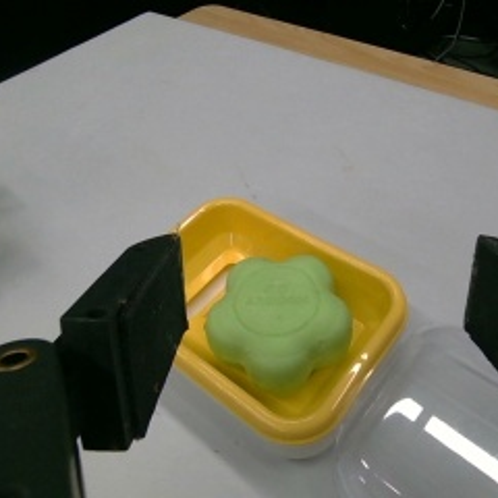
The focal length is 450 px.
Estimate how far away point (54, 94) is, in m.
0.431
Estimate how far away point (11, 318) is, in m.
0.261
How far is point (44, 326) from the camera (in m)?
0.255
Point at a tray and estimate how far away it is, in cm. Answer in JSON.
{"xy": [374, 285], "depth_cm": 21.6}
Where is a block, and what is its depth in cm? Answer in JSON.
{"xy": [281, 320], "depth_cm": 19.1}
